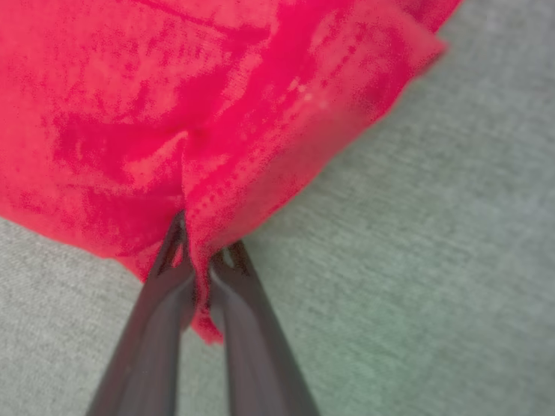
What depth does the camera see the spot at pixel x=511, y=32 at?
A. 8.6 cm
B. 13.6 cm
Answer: A. 8.6 cm
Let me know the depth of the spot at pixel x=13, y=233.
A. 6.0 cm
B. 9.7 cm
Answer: B. 9.7 cm
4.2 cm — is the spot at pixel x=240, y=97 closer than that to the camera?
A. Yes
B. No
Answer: B. No
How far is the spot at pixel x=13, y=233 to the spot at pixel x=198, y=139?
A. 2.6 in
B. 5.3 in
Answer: A. 2.6 in
